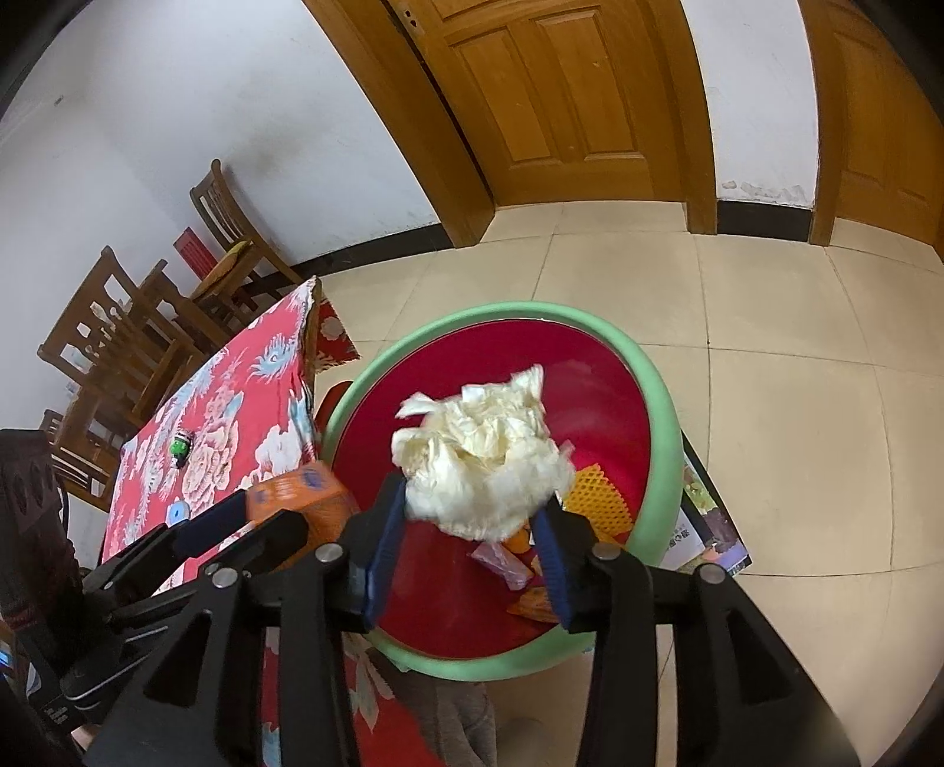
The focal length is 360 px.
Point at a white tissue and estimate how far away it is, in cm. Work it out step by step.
Location: (483, 462)
Edge pixels: (407, 479), (554, 444)
Span in the image = sqrt((554 - 407)**2 + (479 - 444)**2) = 151 px
Physical span ~ 4.7 cm
Depth = focal length * physical span / span in the image = 360 * 4.7 / 151 = 11.2 cm
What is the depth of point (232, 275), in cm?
138.3
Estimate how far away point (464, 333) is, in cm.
27.9
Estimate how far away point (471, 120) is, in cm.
109.7
